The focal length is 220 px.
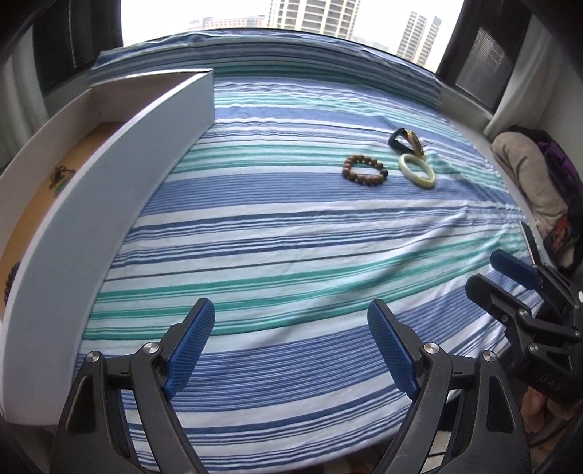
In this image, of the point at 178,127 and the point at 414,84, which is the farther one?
the point at 414,84

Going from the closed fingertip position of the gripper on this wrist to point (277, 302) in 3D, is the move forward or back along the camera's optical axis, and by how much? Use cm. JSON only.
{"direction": "forward", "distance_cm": 6.5}

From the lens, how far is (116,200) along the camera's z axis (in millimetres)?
172

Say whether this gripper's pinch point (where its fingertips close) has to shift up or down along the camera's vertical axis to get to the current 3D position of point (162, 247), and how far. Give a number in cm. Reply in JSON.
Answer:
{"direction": "up", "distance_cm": 2.8}

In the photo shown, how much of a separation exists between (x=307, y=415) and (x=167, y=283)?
171mm

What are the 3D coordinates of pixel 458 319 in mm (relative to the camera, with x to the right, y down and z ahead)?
(208, 95, 206)

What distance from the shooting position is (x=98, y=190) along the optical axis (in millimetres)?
142

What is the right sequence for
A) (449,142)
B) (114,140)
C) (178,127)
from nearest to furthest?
(114,140), (178,127), (449,142)

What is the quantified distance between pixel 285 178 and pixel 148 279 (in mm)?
198

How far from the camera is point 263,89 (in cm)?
43.1

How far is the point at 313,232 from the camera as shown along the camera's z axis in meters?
0.24

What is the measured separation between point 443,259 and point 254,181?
267mm

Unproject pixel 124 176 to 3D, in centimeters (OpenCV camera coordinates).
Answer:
(-16.4, -6.4, 17.3)

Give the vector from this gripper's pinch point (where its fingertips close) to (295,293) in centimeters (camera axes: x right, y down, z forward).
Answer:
(0.6, 1.3, 7.2)

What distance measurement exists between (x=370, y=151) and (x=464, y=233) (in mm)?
212

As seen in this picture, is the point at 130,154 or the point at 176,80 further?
the point at 176,80

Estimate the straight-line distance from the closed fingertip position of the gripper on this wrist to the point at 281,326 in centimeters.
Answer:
6.4

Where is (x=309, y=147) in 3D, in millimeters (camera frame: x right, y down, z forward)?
(31, -144, 323)

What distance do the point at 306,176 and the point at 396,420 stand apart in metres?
0.30

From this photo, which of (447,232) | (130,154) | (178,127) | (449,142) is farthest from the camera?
(449,142)

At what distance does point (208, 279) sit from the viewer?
0.20m

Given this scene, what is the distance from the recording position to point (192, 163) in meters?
0.27

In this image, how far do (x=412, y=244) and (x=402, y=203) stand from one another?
71 millimetres

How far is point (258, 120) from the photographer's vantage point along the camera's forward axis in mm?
348

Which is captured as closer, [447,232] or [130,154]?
[130,154]

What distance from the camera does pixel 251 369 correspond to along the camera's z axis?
16.1 cm

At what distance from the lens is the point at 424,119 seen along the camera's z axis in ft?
1.71
